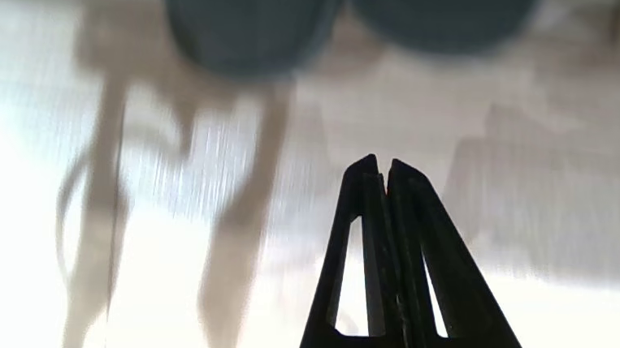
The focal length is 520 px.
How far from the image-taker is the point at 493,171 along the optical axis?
31.0cm

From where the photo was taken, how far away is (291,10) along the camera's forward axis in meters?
0.222

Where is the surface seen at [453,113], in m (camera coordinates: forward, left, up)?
(0.310, -0.086, 0.036)

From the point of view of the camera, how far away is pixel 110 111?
13.16 inches

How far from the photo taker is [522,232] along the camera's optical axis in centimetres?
31.1

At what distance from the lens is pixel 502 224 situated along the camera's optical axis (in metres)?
0.312

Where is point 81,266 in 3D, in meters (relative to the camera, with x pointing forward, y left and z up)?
(0.345, 0.146, -0.060)

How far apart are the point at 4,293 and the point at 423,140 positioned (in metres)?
0.288

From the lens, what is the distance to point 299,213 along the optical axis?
326 millimetres

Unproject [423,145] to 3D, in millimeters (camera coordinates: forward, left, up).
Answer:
(313, -69, 17)

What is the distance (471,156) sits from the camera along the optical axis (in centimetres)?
31.1

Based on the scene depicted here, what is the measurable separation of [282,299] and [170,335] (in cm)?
7.8

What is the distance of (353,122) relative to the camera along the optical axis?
0.318 metres

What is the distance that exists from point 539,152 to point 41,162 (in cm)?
30.9

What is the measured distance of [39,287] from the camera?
34.9cm

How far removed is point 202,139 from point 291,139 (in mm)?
55

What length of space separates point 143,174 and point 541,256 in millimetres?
252

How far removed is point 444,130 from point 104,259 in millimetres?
229
